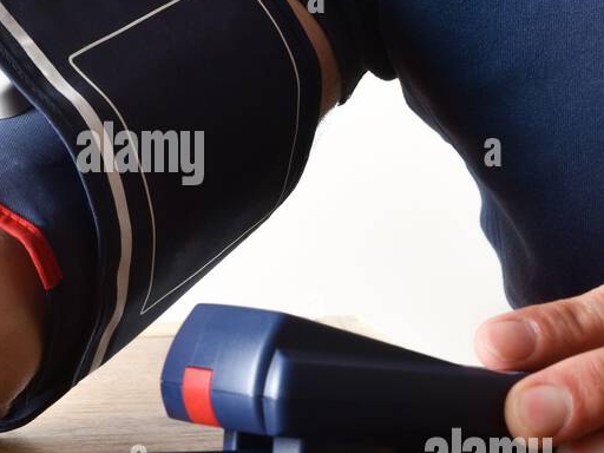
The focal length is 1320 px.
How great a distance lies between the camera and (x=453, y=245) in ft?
8.06

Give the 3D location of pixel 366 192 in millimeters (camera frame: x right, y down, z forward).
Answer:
(117, -62, 2462)

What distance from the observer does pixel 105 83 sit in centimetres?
54

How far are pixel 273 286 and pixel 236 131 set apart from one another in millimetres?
1857

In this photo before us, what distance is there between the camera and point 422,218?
2459 mm

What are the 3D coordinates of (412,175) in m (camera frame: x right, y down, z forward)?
(0.20, -0.09, 2.45)

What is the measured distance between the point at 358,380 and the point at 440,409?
3 centimetres

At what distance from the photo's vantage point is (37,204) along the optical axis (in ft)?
1.72

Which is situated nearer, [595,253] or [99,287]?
[99,287]

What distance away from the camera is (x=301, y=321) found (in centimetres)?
45

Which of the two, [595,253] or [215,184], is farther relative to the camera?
[595,253]

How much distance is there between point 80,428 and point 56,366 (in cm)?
7

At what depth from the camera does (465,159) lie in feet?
2.92

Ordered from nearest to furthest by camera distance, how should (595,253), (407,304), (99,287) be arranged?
(99,287)
(595,253)
(407,304)

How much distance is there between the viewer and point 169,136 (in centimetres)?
56

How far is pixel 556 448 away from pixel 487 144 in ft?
1.20

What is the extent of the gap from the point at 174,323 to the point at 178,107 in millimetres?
814

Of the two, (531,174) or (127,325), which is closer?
(127,325)

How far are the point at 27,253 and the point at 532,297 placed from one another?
432 mm

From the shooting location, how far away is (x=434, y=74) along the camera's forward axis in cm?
83

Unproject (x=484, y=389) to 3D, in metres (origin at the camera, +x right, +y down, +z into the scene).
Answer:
(0.06, 0.06, 0.47)

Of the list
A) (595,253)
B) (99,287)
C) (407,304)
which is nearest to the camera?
(99,287)

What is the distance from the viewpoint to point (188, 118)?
0.57 metres
